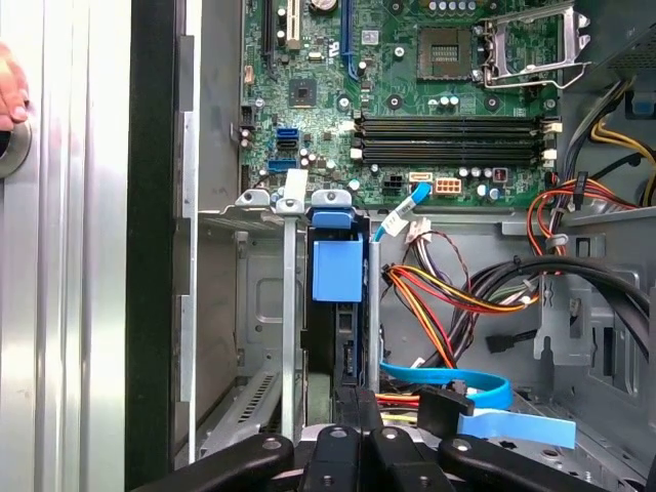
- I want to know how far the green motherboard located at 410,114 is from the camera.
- About 0.313 m.
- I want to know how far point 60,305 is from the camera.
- About 0.343 m.
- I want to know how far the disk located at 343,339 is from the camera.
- About 0.179 m.
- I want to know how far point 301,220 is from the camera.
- About 0.182 m.
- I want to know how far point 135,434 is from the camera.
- About 0.161 m.
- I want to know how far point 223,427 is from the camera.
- About 0.215 m.
